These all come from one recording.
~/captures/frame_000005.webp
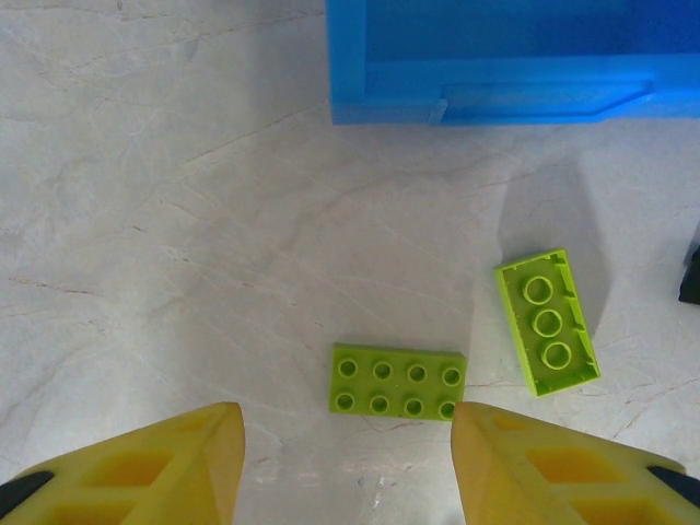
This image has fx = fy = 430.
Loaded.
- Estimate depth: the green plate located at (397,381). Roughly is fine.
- Roughly 200 millimetres from the viewpoint.
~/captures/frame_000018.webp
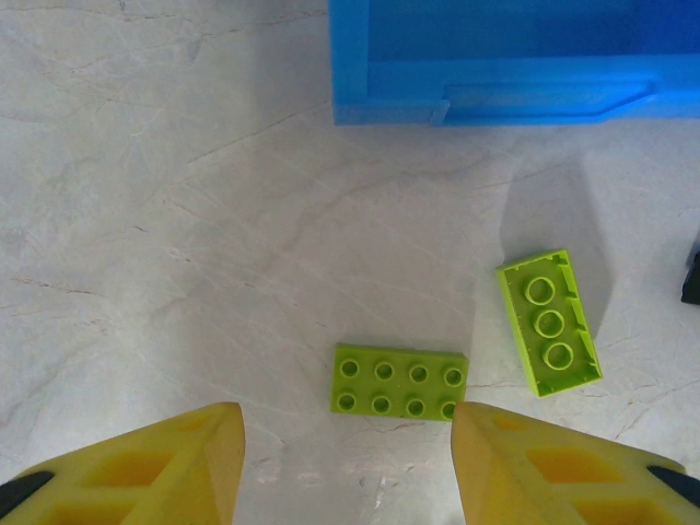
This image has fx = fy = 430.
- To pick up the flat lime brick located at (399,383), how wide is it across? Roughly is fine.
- That'd be about 32 millimetres.
